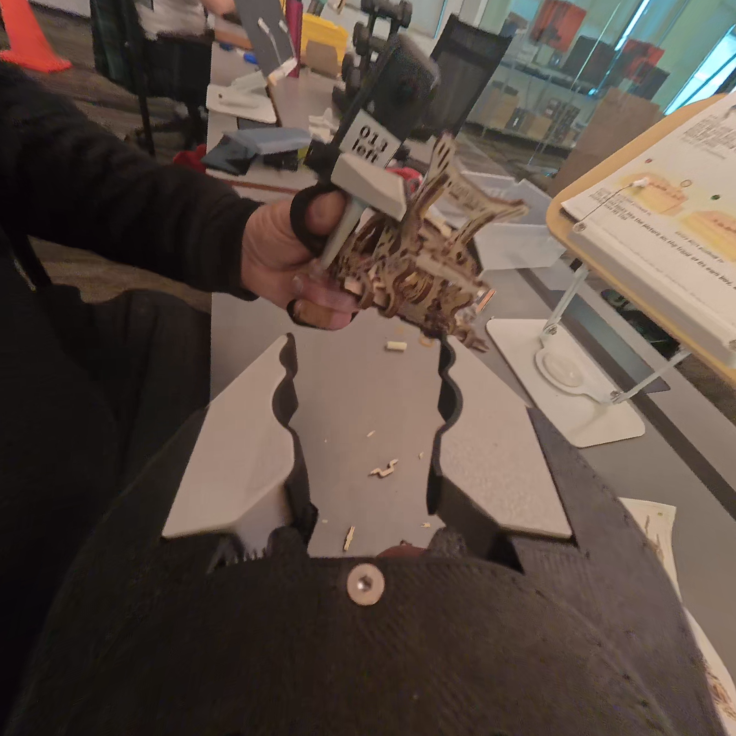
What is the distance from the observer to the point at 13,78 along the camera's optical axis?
0.223 meters

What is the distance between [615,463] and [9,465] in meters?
0.549

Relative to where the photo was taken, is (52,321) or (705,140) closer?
(52,321)

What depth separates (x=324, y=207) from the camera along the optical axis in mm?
175

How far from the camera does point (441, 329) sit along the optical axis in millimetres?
156

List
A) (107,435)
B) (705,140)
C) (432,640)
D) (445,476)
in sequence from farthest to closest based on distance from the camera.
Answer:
(705,140)
(107,435)
(445,476)
(432,640)

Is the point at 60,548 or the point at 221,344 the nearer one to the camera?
the point at 60,548

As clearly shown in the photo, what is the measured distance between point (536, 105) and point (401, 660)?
625.1 cm

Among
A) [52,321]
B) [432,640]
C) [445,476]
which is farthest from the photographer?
[52,321]

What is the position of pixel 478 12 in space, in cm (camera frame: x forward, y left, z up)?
(373.3, -130.7, 422.8)

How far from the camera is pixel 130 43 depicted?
1.310 m

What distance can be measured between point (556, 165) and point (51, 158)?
230.68 inches

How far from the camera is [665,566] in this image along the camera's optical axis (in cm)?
30.4

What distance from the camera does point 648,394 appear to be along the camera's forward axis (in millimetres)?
499

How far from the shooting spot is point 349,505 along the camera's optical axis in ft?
0.918

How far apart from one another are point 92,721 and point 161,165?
327 mm

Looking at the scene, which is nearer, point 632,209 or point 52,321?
point 52,321

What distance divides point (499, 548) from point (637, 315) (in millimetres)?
2503

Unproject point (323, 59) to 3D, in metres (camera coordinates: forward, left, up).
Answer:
(1.265, 0.181, 1.241)

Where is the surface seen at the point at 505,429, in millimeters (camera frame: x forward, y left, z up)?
(83, -36, -16)

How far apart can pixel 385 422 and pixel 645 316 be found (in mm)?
2317

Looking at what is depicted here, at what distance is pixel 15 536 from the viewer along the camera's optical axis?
17.1 cm

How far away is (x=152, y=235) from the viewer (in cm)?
25.3
